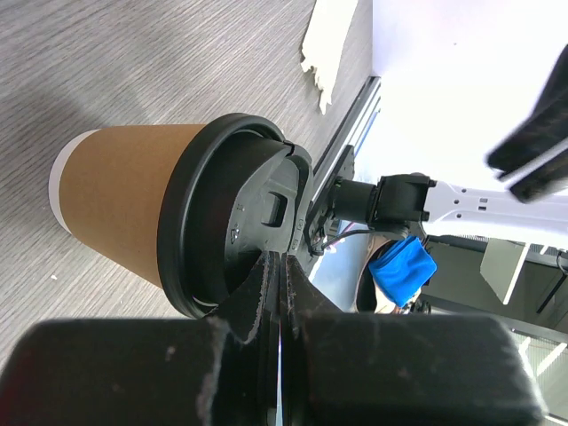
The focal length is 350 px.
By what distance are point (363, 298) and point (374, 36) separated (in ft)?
2.021

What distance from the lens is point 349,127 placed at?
0.570 m

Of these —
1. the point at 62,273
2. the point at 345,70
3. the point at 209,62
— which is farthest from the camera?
the point at 345,70

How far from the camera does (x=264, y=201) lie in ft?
0.429

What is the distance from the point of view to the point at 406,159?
0.828 metres

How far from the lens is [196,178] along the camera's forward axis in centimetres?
11.1

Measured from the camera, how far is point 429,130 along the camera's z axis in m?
0.745

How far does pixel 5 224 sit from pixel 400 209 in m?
0.416

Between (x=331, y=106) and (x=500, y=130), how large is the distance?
0.411 metres

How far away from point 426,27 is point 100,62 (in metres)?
0.598

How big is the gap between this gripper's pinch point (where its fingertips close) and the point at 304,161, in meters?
0.042

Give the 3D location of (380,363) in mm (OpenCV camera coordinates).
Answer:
(9, 14, 32)

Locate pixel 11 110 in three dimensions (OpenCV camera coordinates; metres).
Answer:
(-0.112, -0.043, 0.142)

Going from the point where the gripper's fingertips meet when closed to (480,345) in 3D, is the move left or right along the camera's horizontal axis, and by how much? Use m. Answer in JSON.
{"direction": "right", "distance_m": 0.022}

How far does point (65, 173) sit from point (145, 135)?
4.8cm

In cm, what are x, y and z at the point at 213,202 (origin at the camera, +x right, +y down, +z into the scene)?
(-2.3, -0.4, 11.2)

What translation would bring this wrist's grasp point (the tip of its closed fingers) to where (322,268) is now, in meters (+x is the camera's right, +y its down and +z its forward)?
(0.067, 0.072, 0.438)

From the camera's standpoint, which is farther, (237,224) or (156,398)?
(237,224)

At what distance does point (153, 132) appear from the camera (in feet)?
0.451

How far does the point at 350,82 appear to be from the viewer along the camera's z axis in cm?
53.8

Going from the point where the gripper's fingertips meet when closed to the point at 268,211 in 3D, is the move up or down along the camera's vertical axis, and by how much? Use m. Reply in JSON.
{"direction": "up", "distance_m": 0.019}

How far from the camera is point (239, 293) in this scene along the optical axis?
0.312 feet

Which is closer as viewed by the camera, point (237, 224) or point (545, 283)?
point (237, 224)

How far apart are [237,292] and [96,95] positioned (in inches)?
5.44

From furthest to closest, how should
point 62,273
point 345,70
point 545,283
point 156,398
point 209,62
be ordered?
1. point 545,283
2. point 345,70
3. point 209,62
4. point 62,273
5. point 156,398

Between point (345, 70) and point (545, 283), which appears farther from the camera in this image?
point (545, 283)

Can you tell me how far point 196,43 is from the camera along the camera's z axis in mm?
228
